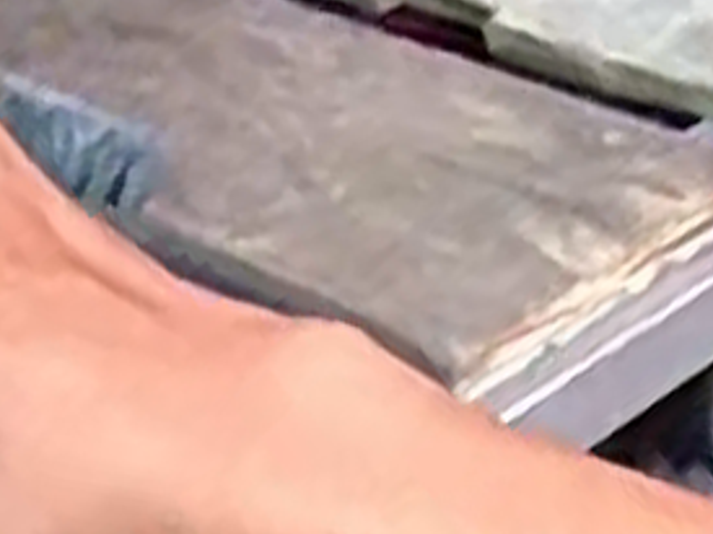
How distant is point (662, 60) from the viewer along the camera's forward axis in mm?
715

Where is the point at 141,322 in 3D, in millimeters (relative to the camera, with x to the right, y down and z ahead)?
(-39, 10, 364)

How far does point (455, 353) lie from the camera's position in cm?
58.7

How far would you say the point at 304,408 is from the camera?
1.157 feet

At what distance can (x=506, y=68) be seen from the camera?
74.6 centimetres

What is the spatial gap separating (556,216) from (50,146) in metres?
0.168

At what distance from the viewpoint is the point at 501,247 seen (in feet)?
2.052

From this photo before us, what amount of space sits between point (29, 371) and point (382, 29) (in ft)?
1.481

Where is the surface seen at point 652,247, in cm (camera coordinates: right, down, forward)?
(9.4, -0.6, 62.3)

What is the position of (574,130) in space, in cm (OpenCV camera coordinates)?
(7.6, -4.7, 68.4)

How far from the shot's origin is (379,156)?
691mm

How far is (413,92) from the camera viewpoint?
2.396 feet

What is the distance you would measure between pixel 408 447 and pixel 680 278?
0.959 ft

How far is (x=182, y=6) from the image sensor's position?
2.736 feet

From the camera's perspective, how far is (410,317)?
0.604 meters

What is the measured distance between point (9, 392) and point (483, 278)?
0.282 m

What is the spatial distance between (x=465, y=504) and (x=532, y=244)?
0.934 feet
